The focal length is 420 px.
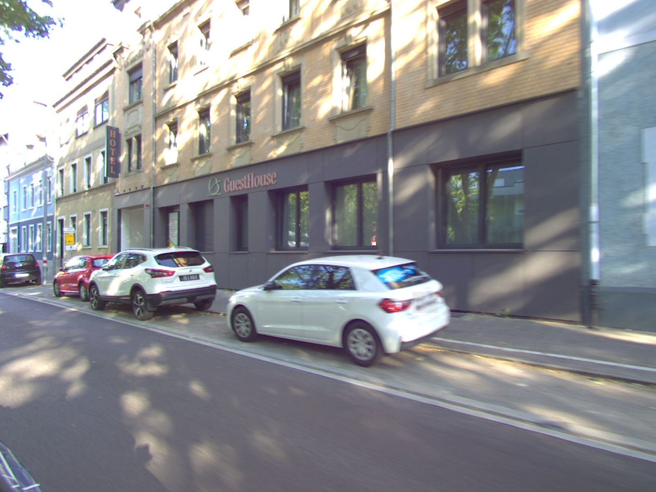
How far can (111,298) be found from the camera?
10315 millimetres

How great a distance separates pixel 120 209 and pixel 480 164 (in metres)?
18.6

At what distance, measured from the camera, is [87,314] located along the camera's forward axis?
10.6 meters

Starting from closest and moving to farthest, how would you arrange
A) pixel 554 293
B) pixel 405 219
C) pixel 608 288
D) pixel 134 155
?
pixel 608 288 → pixel 554 293 → pixel 405 219 → pixel 134 155

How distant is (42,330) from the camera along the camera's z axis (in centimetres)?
800

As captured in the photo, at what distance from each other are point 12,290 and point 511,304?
2006 centimetres

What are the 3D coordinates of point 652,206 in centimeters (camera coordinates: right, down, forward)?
(547, -65, 703)

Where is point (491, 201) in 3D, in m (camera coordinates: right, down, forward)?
(3.74, -0.99, 9.54)

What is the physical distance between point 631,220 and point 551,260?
1.42 m

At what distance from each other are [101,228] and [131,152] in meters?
5.09

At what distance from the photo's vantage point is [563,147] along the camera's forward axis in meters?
7.74

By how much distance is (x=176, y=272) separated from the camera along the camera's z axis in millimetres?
9419

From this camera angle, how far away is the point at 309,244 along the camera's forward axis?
1228cm

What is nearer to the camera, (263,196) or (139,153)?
(263,196)

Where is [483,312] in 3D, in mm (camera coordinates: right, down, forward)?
(3255, 1351, 8786)

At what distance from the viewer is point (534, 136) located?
8.13 metres

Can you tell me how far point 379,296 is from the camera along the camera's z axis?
544 centimetres

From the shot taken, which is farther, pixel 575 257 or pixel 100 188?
pixel 100 188

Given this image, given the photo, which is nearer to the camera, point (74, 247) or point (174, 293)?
point (174, 293)

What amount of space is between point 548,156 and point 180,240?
48.8 ft

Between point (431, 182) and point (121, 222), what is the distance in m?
17.6

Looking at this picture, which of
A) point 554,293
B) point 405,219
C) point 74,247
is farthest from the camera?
point 74,247

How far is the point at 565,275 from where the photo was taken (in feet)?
25.5
